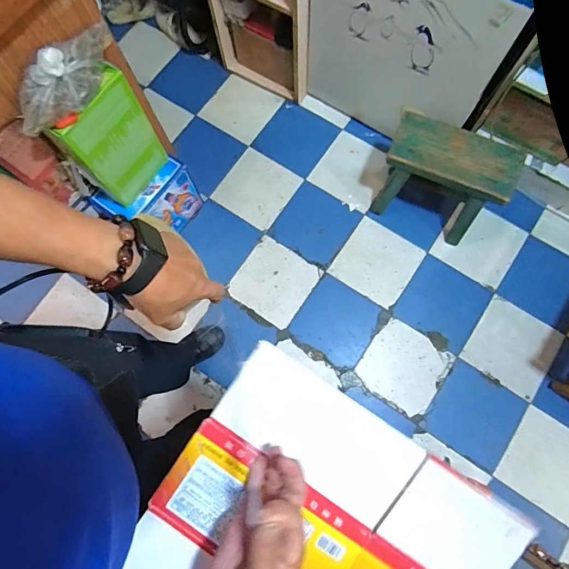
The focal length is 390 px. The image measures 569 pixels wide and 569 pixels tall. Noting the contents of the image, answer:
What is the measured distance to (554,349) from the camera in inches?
48.73

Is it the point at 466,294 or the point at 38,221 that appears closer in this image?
the point at 38,221

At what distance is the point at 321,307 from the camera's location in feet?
4.240

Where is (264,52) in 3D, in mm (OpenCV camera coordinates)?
(-71, -832, 1406)

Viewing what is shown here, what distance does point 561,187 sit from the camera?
1281 millimetres

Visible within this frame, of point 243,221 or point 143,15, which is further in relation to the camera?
point 143,15

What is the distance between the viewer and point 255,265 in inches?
51.85

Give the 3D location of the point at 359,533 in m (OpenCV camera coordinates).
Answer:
(0.077, 0.258, 0.407)

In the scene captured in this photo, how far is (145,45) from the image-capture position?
5.102ft

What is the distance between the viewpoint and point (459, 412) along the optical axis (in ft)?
3.945

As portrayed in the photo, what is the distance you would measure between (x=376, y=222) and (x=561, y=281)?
637 mm

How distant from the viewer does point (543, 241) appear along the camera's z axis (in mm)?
1336

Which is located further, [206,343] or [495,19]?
[206,343]

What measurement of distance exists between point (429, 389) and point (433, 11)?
1019mm

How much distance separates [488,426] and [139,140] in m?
1.285

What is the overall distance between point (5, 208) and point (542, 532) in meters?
1.424

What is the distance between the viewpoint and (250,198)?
137.1 cm

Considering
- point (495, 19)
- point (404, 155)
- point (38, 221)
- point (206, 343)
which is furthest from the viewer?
point (206, 343)

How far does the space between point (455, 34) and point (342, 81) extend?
0.447 m

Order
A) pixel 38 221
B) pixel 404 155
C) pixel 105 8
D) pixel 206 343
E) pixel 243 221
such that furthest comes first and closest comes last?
pixel 105 8 > pixel 243 221 > pixel 206 343 > pixel 404 155 > pixel 38 221

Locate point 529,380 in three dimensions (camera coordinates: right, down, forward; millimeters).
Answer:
(752, 294, 1207)

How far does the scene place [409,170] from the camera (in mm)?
1166

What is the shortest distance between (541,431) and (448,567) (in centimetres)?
103.4
